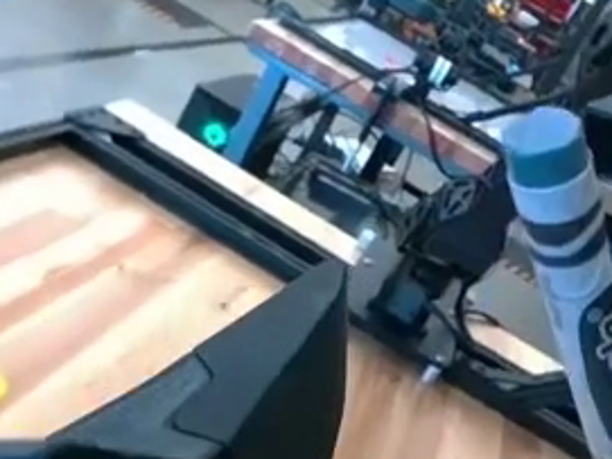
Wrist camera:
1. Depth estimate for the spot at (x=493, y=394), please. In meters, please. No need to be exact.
0.70 m
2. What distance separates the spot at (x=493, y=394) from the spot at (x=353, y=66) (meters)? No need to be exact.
1.25 m
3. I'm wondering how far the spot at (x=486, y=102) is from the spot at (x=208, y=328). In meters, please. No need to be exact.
1.54 m
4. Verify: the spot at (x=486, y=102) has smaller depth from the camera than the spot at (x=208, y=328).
No
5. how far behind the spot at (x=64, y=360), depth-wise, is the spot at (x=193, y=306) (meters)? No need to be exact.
0.11 m
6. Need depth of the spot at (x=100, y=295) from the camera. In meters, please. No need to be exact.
0.58 m
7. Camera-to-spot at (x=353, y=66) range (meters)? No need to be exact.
1.81 m
